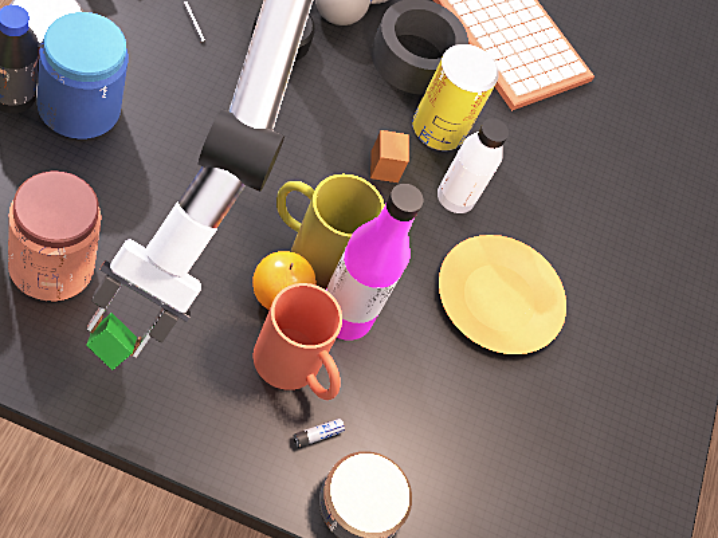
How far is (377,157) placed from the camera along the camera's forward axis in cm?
136.2

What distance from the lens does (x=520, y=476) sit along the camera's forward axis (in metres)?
1.250

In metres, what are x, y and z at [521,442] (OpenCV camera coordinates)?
(0.167, 0.178, 1.270)

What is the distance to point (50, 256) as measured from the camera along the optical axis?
1.133 meters

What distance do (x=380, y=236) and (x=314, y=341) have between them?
0.567ft

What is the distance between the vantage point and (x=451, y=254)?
134.4cm

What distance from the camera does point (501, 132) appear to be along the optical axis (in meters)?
1.293

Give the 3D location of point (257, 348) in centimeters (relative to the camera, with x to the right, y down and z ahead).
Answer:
(-10.1, 7.9, 122.1)

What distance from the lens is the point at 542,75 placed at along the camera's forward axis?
1506 mm

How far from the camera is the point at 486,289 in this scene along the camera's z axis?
53.01 inches

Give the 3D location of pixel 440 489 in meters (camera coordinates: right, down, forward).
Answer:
(0.081, 0.218, 1.221)

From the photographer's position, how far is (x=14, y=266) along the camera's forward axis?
1180 mm

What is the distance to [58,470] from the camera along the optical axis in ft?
6.557

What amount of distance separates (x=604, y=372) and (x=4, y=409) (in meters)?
0.627
